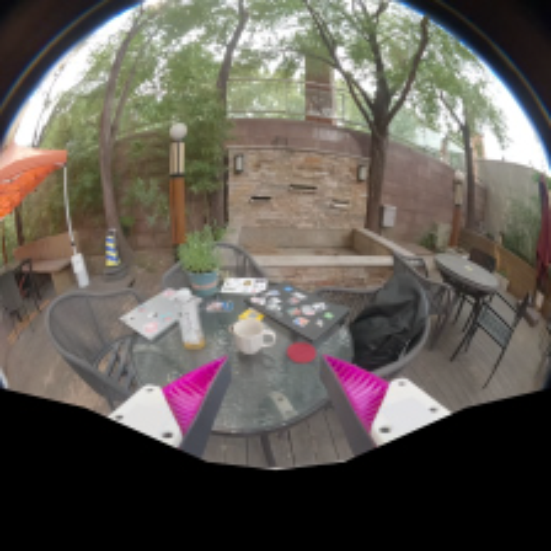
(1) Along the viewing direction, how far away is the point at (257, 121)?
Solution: 2.76 m
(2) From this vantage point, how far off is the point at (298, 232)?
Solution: 3.52 m
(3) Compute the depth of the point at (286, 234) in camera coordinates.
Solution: 3.51 m
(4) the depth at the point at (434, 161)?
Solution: 3.21 m
